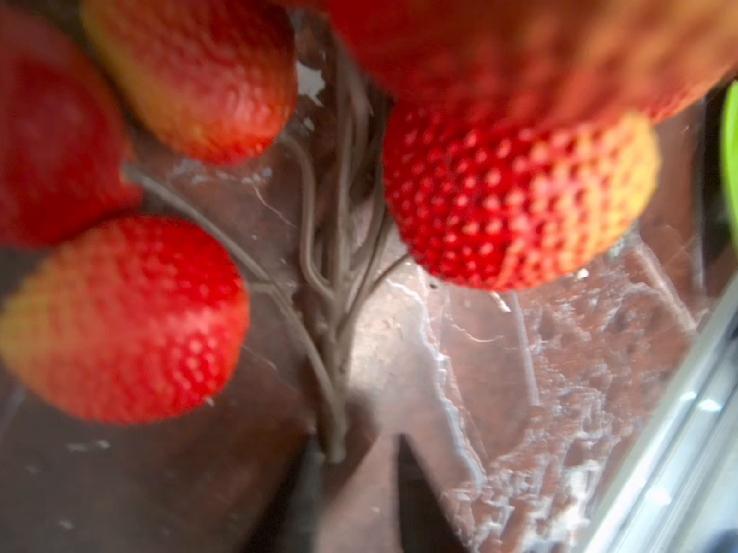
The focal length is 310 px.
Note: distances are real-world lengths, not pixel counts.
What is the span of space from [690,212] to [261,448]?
237 millimetres

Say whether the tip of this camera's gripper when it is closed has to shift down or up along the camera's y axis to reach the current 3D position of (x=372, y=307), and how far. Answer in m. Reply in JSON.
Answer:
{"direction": "up", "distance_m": 0.041}

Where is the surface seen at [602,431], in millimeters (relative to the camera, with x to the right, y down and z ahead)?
(114, 71, 158)

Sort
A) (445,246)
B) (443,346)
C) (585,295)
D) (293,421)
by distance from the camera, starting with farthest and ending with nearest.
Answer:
(585,295), (443,346), (293,421), (445,246)

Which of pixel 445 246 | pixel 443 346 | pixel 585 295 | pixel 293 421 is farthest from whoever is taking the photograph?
pixel 585 295

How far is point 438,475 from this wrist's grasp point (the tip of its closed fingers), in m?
0.044

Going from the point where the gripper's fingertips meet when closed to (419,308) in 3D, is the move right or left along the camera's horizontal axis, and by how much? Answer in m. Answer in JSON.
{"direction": "right", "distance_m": 0.023}

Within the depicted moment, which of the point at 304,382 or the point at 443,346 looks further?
the point at 443,346

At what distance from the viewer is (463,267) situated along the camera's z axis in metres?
0.067

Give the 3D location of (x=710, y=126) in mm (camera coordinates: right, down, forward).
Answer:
(186, -77, 179)

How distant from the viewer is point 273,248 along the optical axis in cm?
8.7

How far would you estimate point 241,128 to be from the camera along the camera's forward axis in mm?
62

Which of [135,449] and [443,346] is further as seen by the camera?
[443,346]

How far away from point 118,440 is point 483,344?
11.7cm

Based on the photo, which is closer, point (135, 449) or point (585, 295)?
point (135, 449)

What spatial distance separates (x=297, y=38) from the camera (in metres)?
0.086

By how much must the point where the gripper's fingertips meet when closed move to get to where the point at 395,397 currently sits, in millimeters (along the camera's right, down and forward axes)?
(14, -12, 13)

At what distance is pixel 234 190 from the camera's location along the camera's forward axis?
82mm

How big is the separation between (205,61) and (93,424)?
0.082m

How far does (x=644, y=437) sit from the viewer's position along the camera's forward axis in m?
0.173

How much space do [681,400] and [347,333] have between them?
21.1 centimetres

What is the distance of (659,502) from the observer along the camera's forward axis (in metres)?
0.183

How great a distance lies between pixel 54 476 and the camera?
70mm

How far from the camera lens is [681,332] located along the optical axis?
18.1 centimetres

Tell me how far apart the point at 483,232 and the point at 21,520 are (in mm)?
120

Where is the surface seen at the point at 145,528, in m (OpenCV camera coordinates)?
(-0.059, 0.062, 0.078)

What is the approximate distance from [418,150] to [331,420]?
76 millimetres
